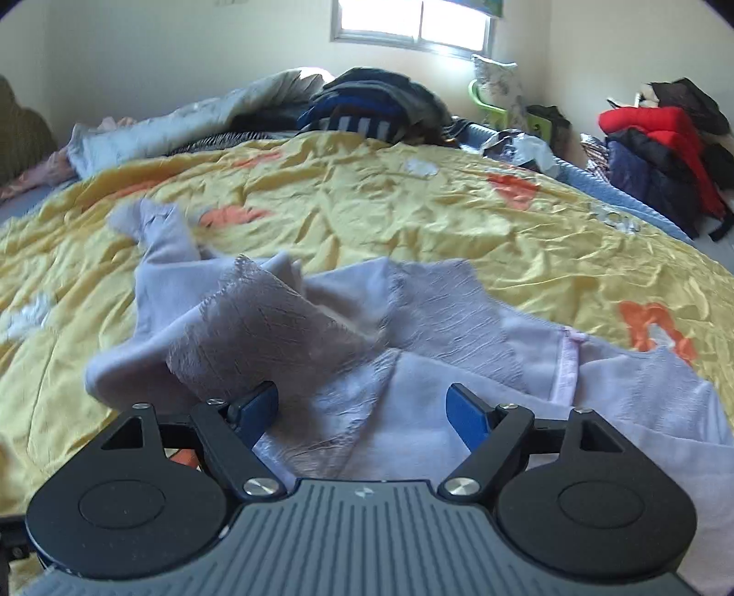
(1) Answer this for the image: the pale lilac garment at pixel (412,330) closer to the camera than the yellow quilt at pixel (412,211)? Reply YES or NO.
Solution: YES
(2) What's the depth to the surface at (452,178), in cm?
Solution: Roughly 47.0cm from the viewpoint.
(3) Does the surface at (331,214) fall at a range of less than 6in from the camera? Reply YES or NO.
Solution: NO
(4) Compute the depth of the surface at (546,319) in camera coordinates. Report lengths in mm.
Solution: Roughly 223mm from the viewpoint.
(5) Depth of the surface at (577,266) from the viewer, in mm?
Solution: 290mm, roughly.
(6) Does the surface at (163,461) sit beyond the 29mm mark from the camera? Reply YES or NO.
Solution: YES
